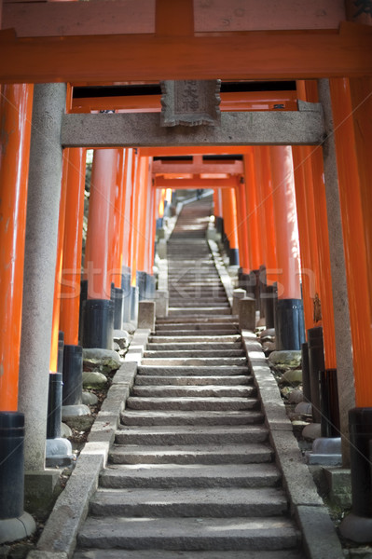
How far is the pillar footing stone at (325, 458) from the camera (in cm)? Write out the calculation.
Edge pixels: (305, 458), (342, 460)
Real size ≈ 33.6 cm
Apparent size = √((342 − 305)² + (460 − 458)²) = 37 px
Focal length ≈ 600 px
Depth = focal length × real size ÷ apparent size = 600 × 33.6 ÷ 37 = 544.9 cm
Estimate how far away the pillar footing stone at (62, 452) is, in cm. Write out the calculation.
Edge pixels: (60, 437), (60, 468)
Real size ≈ 29.4 cm
Apparent size = 468 − 437 = 31 px
Depth = focal length × real size ÷ apparent size = 600 × 29.4 ÷ 31 = 569.0 cm
